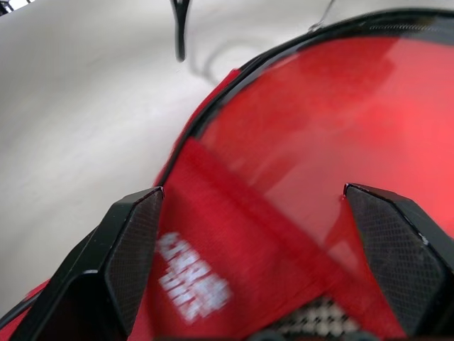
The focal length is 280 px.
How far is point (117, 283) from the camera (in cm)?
6.4
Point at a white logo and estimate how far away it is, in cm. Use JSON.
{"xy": [197, 291], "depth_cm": 9.6}
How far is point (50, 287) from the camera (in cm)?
5.6
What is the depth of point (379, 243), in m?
0.080
